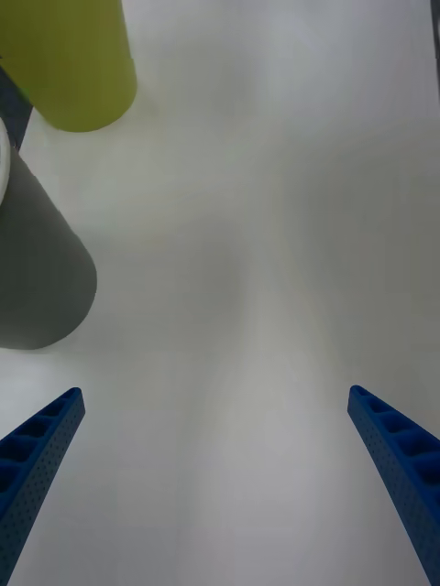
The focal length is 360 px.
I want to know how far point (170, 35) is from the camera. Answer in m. 0.582
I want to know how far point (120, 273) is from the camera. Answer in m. 0.467
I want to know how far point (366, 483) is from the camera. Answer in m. 0.387
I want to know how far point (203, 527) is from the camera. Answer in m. 0.380
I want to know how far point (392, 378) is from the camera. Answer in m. 0.417
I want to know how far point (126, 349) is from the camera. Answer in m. 0.437
